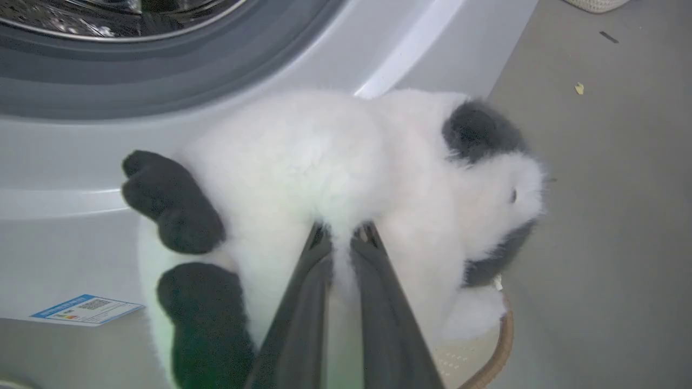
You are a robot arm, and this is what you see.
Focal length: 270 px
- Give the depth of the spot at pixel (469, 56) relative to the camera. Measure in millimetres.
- Around 248mm.
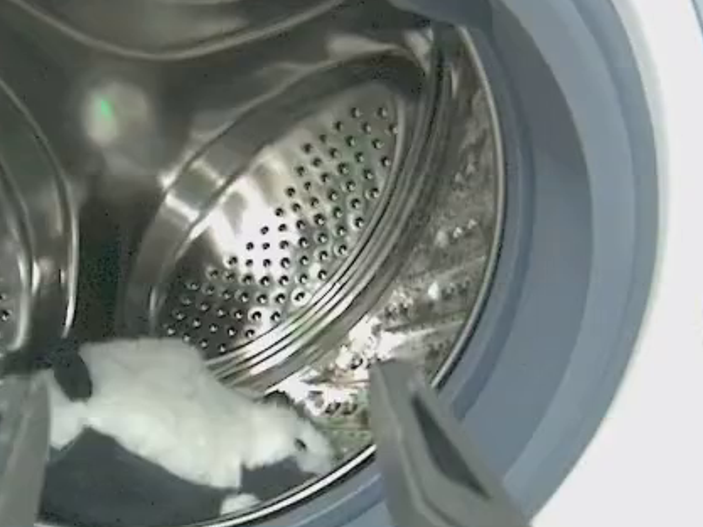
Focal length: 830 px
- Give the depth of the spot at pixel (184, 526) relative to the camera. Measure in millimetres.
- Around 414mm.
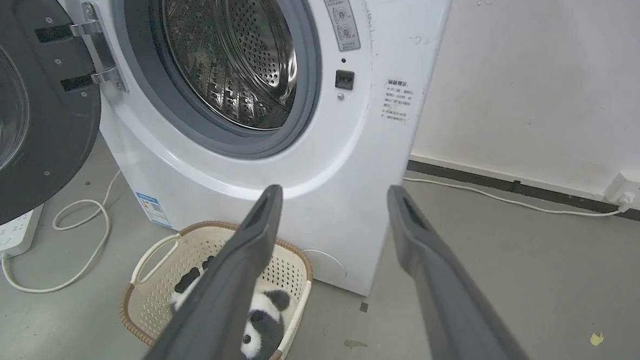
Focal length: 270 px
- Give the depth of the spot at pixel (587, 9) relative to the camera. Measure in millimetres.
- Around 550mm.
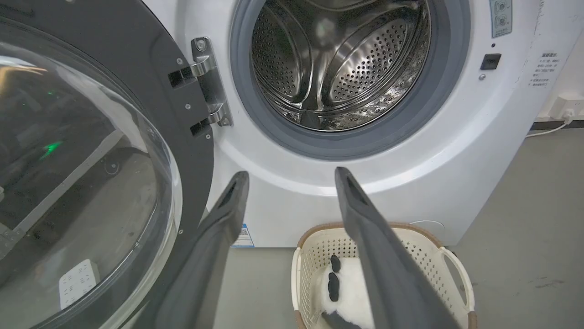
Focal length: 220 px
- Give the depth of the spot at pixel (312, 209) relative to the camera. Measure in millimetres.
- Around 498mm.
